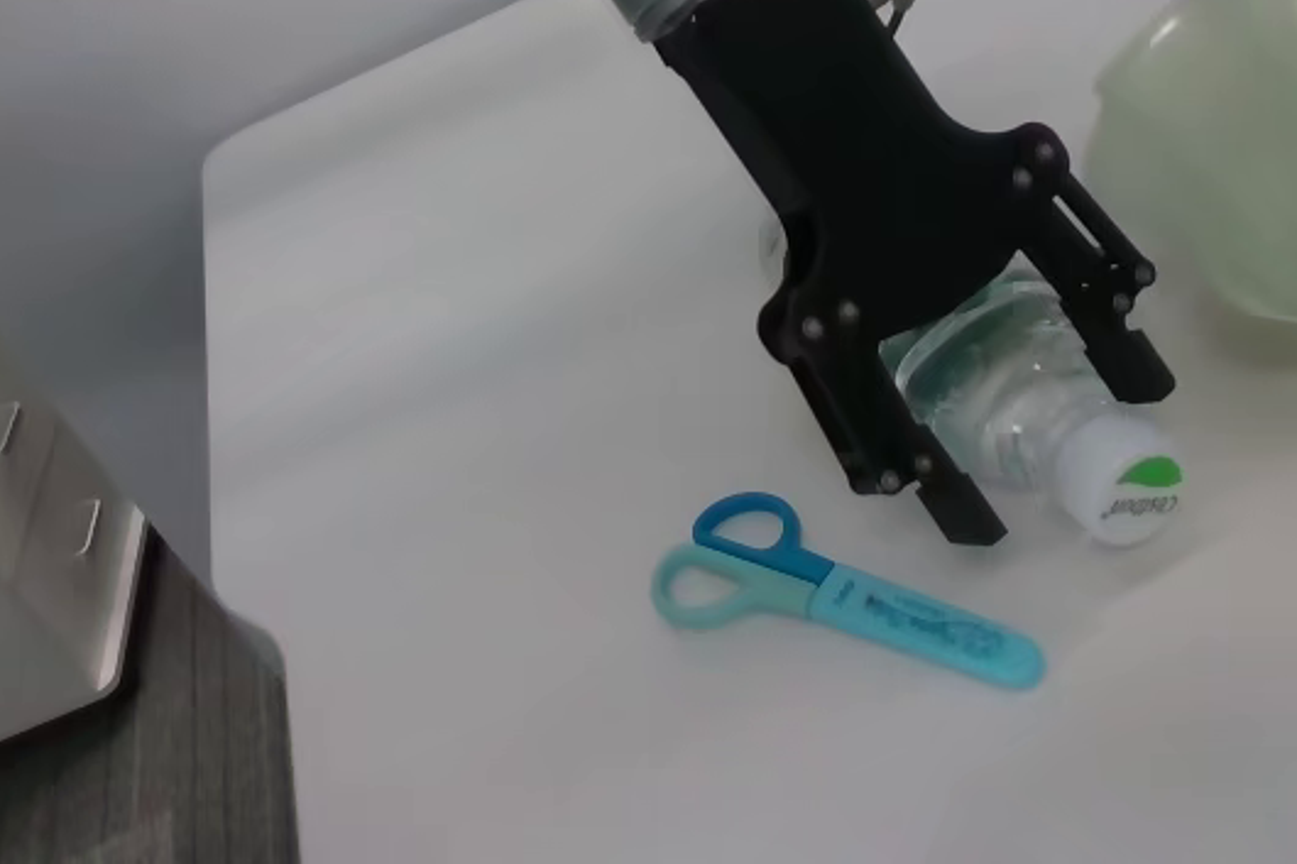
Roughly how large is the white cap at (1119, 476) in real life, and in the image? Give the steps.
Actual size ≈ 3.1 cm
Endpoints: (1077, 519), (1162, 434)
Apparent size = sqrt((1162 - 1077)^2 + (519 - 434)^2) = 120 px
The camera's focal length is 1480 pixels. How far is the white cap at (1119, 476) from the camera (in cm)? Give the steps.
Distance = focal length * actual size / apparent size = 1480 * 3.1 / 120 = 38.2 cm
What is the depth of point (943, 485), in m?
0.378
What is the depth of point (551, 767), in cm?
41.7
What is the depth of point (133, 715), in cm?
164.8
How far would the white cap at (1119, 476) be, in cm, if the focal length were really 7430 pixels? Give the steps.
Distance = focal length * actual size / apparent size = 7430 * 3.1 / 120 = 191.9 cm
